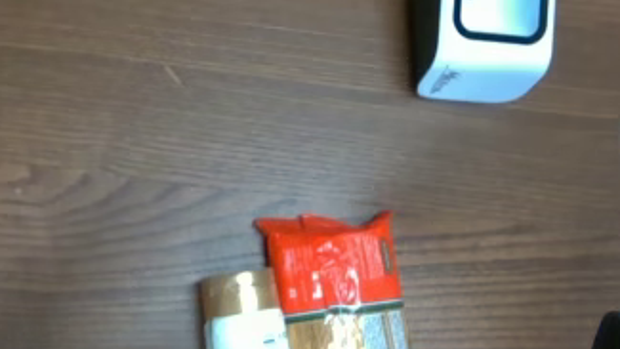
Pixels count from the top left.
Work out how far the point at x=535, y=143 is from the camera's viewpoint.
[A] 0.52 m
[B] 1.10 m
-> [A] 0.52 m
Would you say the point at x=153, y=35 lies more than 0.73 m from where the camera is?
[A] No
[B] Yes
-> [A] No
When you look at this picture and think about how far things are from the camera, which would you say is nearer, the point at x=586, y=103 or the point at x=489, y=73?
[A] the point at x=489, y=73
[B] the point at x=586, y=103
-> [A] the point at x=489, y=73
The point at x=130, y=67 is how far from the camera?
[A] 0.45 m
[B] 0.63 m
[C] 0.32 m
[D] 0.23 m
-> [A] 0.45 m
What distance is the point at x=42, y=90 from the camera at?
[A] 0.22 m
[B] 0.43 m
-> [B] 0.43 m
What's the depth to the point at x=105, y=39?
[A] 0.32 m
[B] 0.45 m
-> [B] 0.45 m
